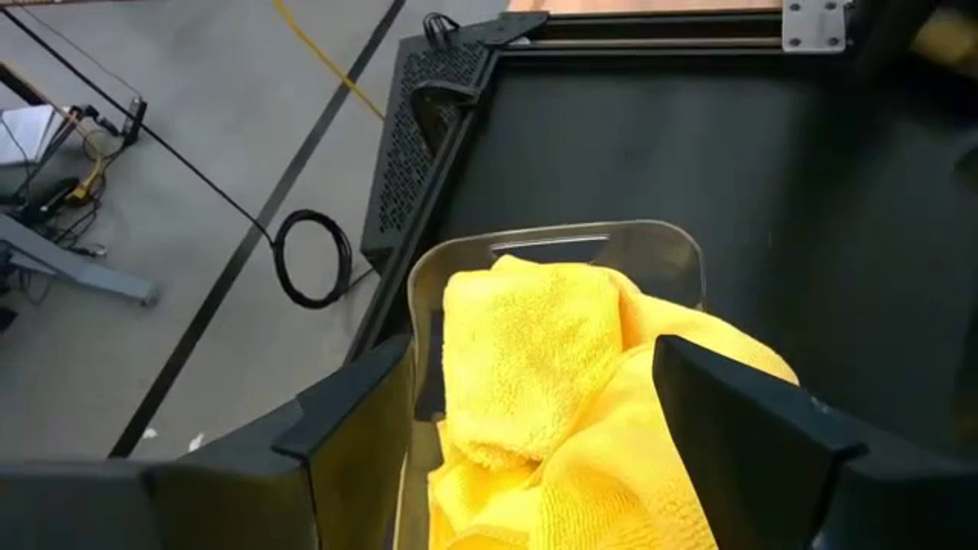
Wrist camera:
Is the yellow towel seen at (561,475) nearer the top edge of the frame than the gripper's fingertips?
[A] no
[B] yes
[A]
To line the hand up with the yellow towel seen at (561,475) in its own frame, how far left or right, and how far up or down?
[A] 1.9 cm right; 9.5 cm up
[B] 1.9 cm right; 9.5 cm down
[B]
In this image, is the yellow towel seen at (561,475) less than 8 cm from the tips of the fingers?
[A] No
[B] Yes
[A]
